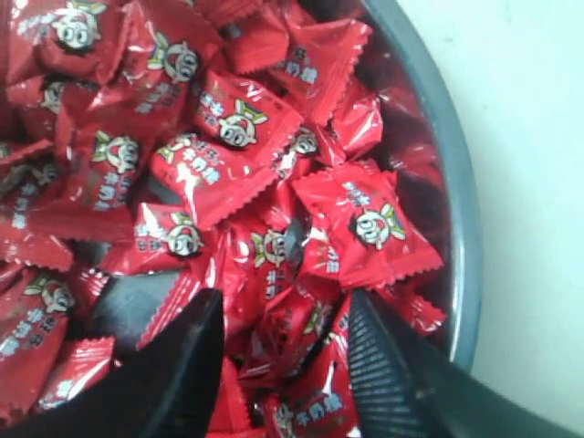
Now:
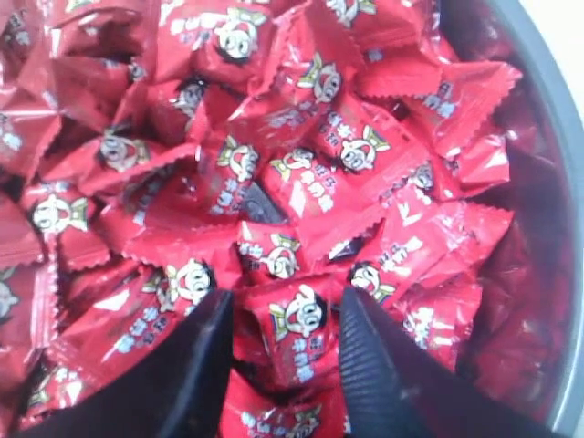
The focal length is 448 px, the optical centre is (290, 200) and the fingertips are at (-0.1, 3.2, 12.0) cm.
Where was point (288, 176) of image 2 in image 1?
[172, 158]
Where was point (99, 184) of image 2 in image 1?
out of view
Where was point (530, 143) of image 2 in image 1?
[400, 102]
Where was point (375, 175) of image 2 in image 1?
[261, 148]
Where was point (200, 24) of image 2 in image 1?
[39, 20]
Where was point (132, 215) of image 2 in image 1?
[10, 219]
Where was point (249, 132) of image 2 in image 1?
[118, 123]
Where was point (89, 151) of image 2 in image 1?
out of view
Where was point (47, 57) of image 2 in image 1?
out of view
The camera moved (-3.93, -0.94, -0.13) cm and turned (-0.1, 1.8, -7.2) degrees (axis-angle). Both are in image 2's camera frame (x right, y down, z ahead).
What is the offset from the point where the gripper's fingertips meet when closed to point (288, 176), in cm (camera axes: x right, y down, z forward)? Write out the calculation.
In image 1: (172, 158)
Lens distortion: small
Without the rotation = (172, 158) rotated by (0.1, -1.8, 7.2) degrees = (163, 141)
Shift in x = 163 - 288 = -125 px
Pixels from centre = 163 - 290 = -127 px
Depth = (focal length · move right - pixels from centre · move ahead) / shift = (448 · (-3.93) - (-127) · (-0.13)) / (-125) = (-1760.64 - 16.51) / (-125) = -1777.15 / (-125) = 14.2 cm
Right of the camera = (x - centre x) · depth / focal length = (288 - 290) · 14.2 / 448 = -0.1 cm
Down from the camera = (y - centre y) · depth / focal length = (176 - 200) · 14.2 / 448 = -0.8 cm
From the fingertips = (right, down, depth) - fingertips = (-0.1, -0.8, 14.2) - (-0.1, 3.2, 12.0) = (0.0, -4.0, 2.2) cm
Is that point where the fingertips would close? no
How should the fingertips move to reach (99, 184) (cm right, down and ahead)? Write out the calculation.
In image 1: out of view, so can't triangulate
Depth ≈ 11.3 cm
Right of the camera = (x - centre x) · depth / focal length = (99 - 290) · 11.3 / 448 = -4.8 cm
Down from the camera = (y - centre y) · depth / focal length = (184 - 200) · 11.3 / 448 = -0.4 cm
From the fingertips = (right, down, depth) - fingertips = (-4.8, -0.4, 11.3) - (-0.1, 3.2, 12.0) = (-4.7, -3.6, -0.7) cm
Is that point where the fingertips would close? no
